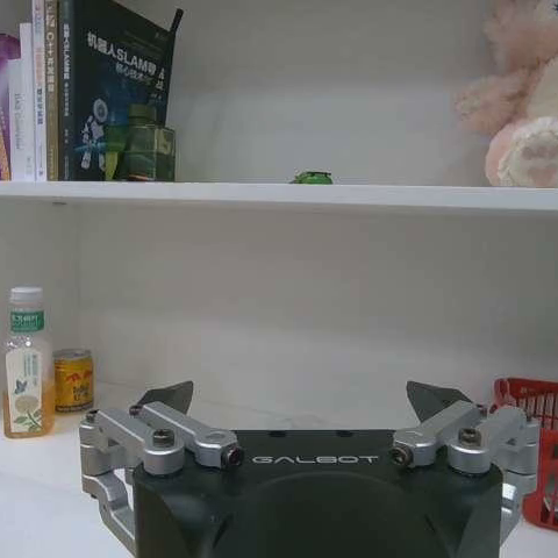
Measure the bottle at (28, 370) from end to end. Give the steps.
Physical size ≈ 20.3 cm
Edges: (28, 287), (28, 436)
Size in pixels = 436 - 287 = 149 px
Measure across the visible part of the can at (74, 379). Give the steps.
Physical size ≈ 9.4 cm
Edges: (73, 348), (75, 410)
Size in pixels = √((75 - 73)² + (410 - 348)²) = 62 px
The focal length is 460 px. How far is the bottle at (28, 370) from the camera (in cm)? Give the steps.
Depth = focal length · physical size / size in pixels = 460 · 20.3 / 149 = 62.7 cm
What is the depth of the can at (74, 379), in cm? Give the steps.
Depth = focal length · physical size / size in pixels = 460 · 9.4 / 62 = 69.7 cm
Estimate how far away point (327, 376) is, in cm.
70.4
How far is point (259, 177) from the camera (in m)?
0.707
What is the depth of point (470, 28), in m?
0.590
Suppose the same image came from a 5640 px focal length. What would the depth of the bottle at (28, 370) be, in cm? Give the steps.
Depth = focal length · physical size / size in pixels = 5640 · 20.3 / 149 = 768.4 cm
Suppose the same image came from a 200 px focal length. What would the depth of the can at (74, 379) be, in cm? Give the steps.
Depth = focal length · physical size / size in pixels = 200 · 9.4 / 62 = 30.3 cm
